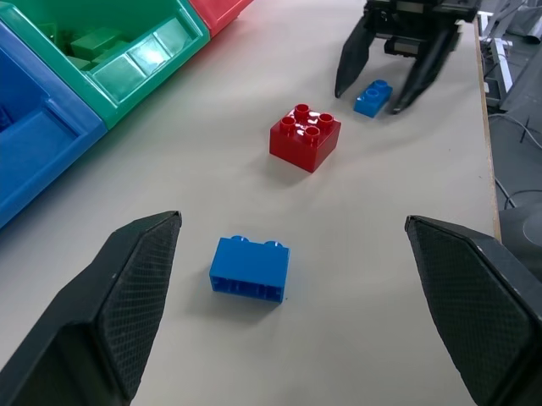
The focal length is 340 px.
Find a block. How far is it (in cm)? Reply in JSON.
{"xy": [251, 270], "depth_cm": 14.0}
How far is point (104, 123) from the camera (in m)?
0.179
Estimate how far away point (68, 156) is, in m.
0.163
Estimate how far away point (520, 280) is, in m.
0.064
